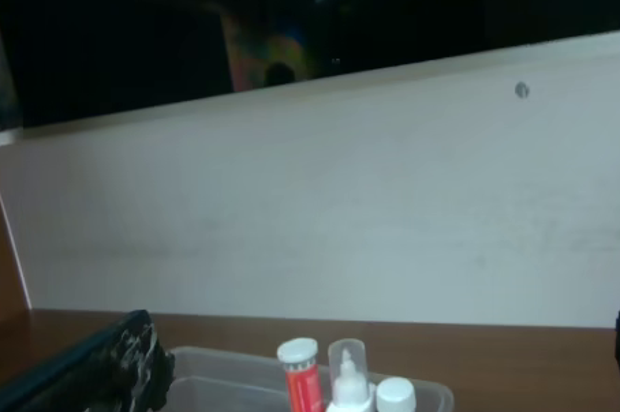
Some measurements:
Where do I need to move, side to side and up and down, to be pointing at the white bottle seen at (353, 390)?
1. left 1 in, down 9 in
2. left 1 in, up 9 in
1. left 1 in, down 9 in
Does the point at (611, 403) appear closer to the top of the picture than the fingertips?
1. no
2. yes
1. no
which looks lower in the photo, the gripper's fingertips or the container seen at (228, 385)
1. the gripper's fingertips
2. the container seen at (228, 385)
2. the container seen at (228, 385)
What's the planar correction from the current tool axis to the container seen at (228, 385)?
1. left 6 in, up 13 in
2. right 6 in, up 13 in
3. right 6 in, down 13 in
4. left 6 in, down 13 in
4. left 6 in, down 13 in
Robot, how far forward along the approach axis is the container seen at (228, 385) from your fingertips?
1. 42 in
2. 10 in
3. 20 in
2. 10 in
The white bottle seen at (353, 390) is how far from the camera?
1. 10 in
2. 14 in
2. 14 in
